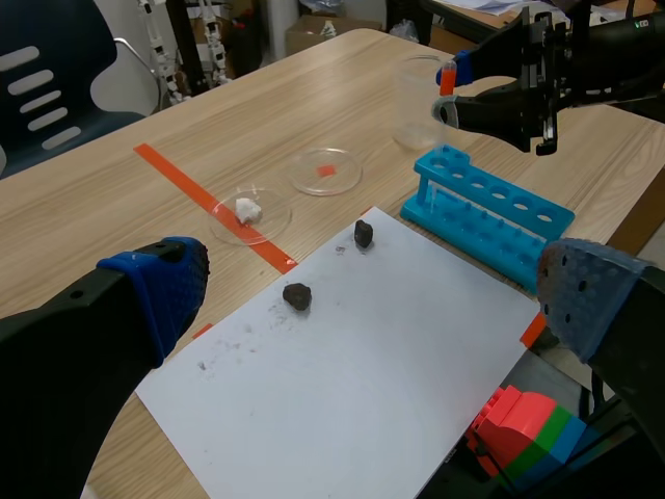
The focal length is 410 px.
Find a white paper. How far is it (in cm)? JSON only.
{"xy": [364, 355], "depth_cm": 34.1}
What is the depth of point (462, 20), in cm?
93.2
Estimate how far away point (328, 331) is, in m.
0.357
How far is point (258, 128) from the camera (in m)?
0.584
